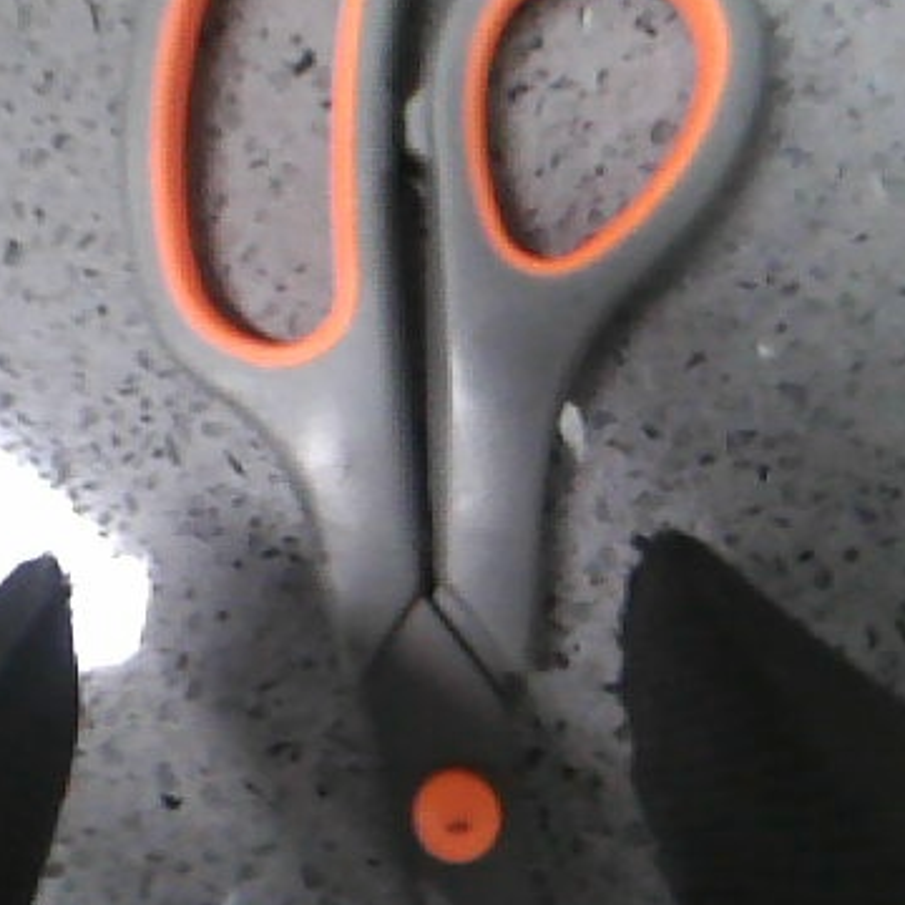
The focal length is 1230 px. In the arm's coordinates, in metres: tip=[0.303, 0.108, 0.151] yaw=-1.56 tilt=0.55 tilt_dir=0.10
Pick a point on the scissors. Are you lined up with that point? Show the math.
Scissors: at (411, 418)
Going straight down, the gripper lands at: (380, 619)
Error right in the image: about 0.004 m
Error up in the image: about 0.023 m
Image right, in the arm's axes = (cos(yaw), sin(yaw)) = (cos(-1.56), sin(-1.56)) = (0.011, -1.000)
Image up, in the arm's axes = (-sin(yaw), cos(yaw)) = (1.000, 0.011)
Move = error right * image right + error up * image up = 0.004 * (0.011, -1.000) + 0.023 * (1.000, 0.011) = (0.023, -0.004) m
Target = tip + move = (0.303, 0.108) + (0.023, -0.004) = (0.326, 0.104) m
Length of the move = sqrt(0.023^2 + (-0.004)^2) = 0.023 m
Lined up (within 0.02 m)? 0.023 >= 0.02, so no
